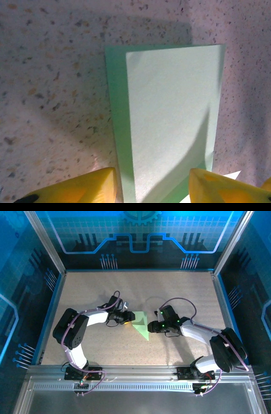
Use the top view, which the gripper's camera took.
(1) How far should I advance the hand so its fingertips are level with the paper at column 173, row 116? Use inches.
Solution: 1.0 in.
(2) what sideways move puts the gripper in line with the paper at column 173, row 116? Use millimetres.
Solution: Right 12 mm.
